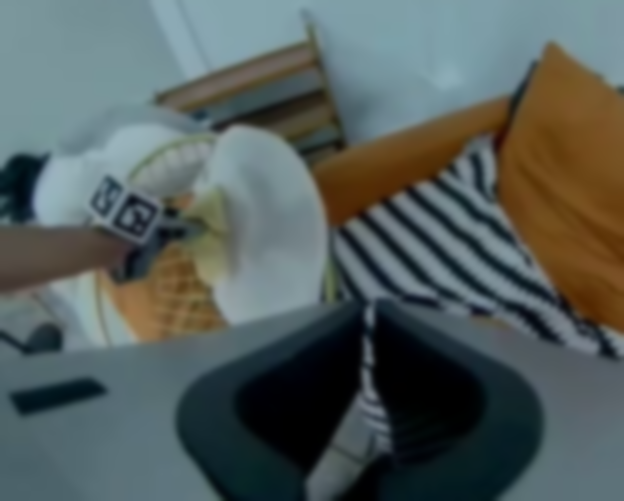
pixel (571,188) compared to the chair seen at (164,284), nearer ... Pixel (571,188)
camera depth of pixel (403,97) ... 1.222 m
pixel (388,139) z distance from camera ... 0.662 m
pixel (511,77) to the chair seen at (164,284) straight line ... 1.137 m
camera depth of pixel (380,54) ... 1.042 m
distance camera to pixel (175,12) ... 0.861 m
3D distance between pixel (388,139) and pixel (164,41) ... 1.086 m
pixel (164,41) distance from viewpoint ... 1.024 m
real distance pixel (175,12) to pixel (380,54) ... 0.864 m
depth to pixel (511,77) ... 0.658 m
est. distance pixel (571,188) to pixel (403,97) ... 1.050 m
